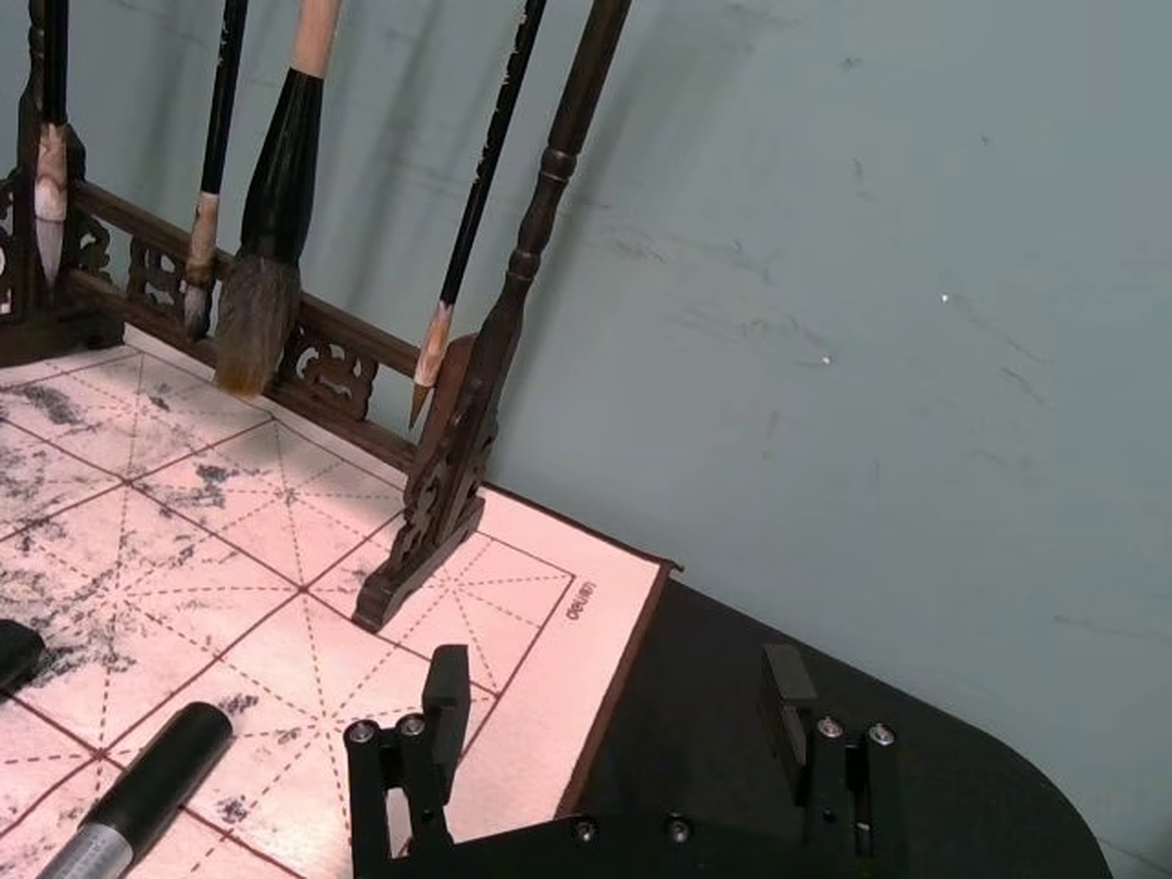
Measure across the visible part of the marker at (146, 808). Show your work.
True size: about 2.1 cm
Edge pixels: (116, 782), (168, 828)
Size in the image = sqrt((168 - 116)^2 + (828 - 782)^2) = 69 px
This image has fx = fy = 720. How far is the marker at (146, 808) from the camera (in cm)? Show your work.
Depth = focal length * true size / size in the image = 720 * 2.1 / 69 = 21.9 cm
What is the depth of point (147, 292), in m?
0.362
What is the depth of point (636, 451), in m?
0.426
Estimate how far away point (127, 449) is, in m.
0.356
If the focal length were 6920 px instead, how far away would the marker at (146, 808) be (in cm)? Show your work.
Depth = focal length * true size / size in the image = 6920 * 2.1 / 69 = 210.6 cm
